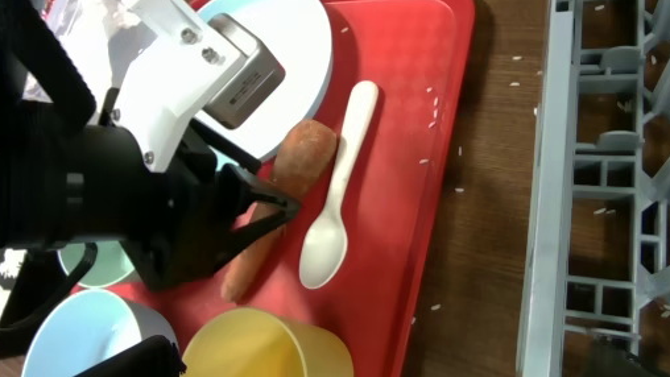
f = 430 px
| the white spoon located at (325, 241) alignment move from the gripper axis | 0.038 metres to the left, 0.077 metres down. |
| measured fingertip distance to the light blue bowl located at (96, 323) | 0.325 metres. |
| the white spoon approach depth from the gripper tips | 0.186 metres. |
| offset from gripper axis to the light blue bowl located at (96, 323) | 0.219 metres to the left, 0.151 metres down. |
